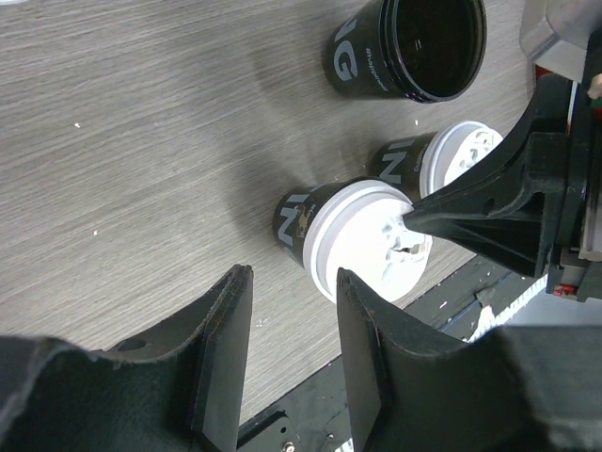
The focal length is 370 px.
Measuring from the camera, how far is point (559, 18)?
0.273ft

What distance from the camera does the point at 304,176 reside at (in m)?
0.330

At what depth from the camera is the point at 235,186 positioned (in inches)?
11.86

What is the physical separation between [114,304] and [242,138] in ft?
0.522

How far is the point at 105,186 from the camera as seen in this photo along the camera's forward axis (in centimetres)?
25.5

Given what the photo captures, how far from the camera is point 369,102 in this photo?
0.351 meters

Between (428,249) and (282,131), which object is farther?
(282,131)

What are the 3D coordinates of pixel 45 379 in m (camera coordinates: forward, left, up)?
(0.033, 0.023, -0.014)

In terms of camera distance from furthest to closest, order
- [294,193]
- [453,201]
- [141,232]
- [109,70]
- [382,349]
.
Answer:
[294,193], [141,232], [109,70], [453,201], [382,349]

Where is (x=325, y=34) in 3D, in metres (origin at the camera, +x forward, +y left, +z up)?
(0.317, -0.021, 0.167)

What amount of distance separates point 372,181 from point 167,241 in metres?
0.160

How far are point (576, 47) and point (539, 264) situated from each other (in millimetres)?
120

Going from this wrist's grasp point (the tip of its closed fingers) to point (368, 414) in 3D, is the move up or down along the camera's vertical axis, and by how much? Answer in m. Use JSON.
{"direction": "down", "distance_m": 0.024}

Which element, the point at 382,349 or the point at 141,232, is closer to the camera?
the point at 382,349

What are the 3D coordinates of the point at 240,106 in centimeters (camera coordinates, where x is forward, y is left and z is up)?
(29.2, 4.9, 9.6)

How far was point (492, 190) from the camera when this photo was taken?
164 millimetres

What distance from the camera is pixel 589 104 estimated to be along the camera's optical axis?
12.4 centimetres

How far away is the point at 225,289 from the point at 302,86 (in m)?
0.246

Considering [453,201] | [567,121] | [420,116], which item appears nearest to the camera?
[567,121]

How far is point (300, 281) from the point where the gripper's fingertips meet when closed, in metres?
0.200

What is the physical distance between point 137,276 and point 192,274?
0.133 feet

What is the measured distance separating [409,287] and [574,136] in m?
0.153

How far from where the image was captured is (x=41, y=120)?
0.759ft

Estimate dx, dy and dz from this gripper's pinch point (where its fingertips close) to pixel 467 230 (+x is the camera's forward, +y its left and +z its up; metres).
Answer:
(0.051, -0.094, 0.017)

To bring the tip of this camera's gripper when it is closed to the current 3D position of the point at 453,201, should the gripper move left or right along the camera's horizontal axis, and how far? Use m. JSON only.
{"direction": "right", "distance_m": 0.083}

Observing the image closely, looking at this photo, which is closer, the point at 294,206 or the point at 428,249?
the point at 428,249

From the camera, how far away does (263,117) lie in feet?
0.993
